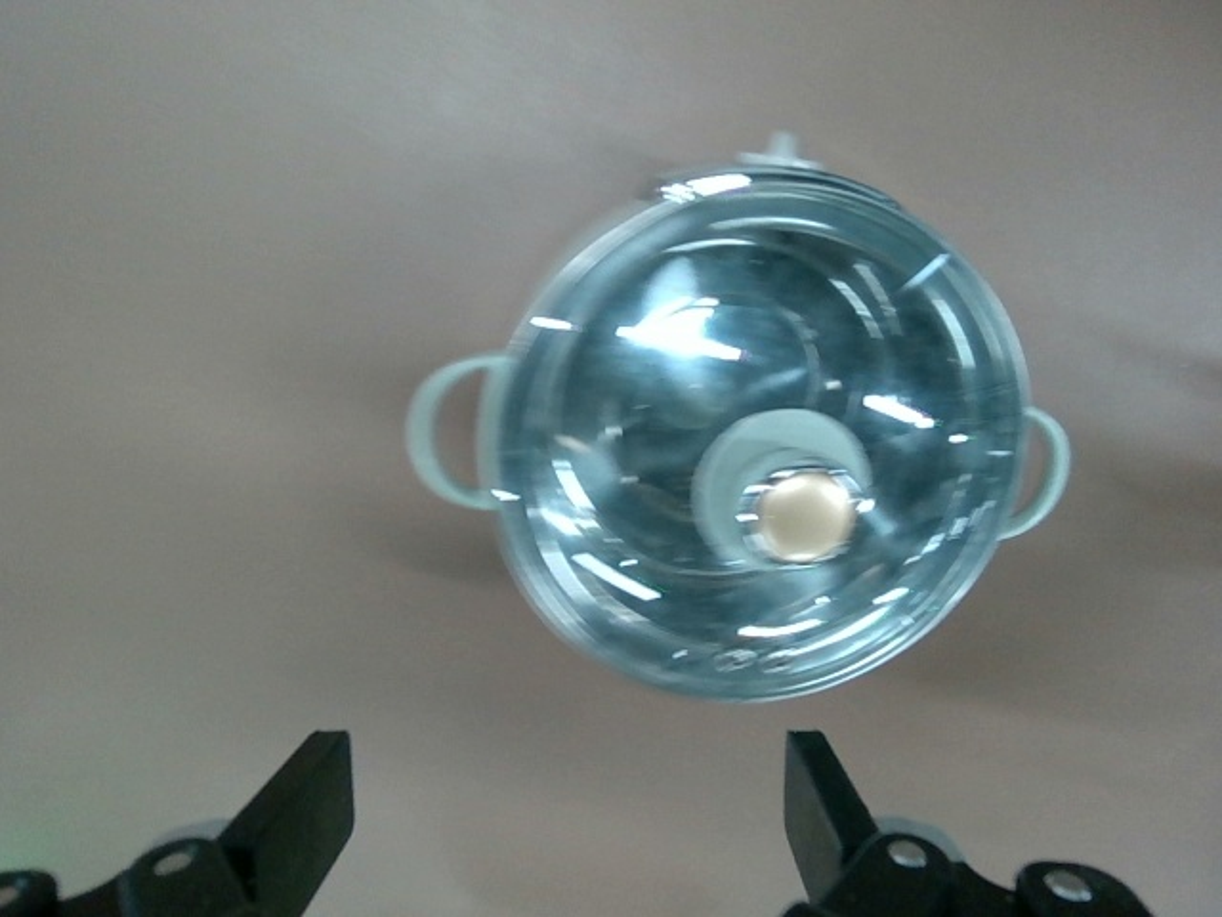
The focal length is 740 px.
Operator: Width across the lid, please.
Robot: About 9.2 inches.
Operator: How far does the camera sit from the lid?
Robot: About 11.3 inches.
